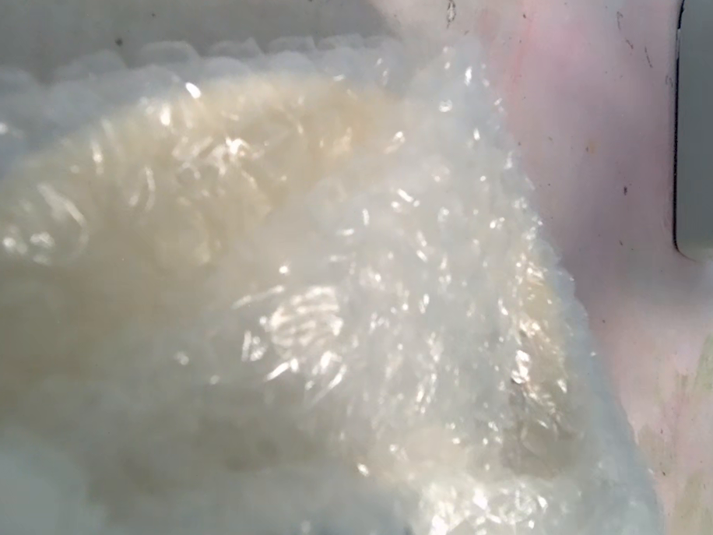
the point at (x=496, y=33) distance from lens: 0.141 m
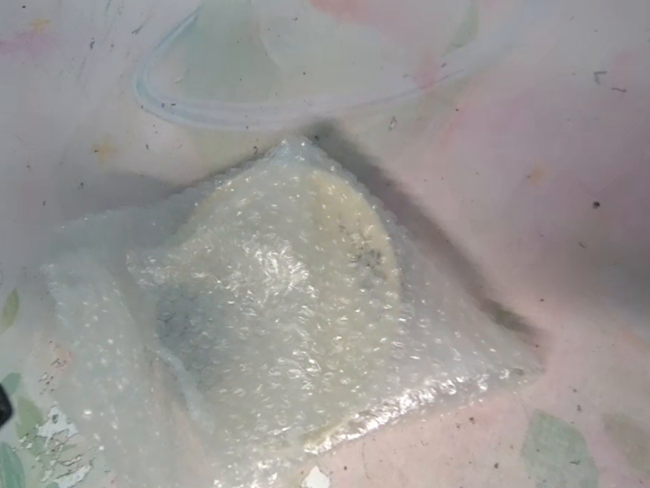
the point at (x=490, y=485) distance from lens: 0.220 m
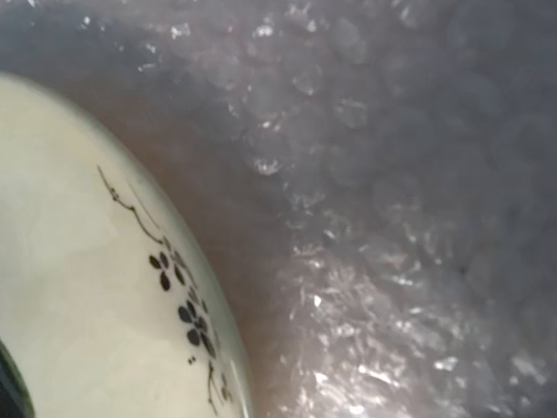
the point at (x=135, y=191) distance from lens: 0.092 m
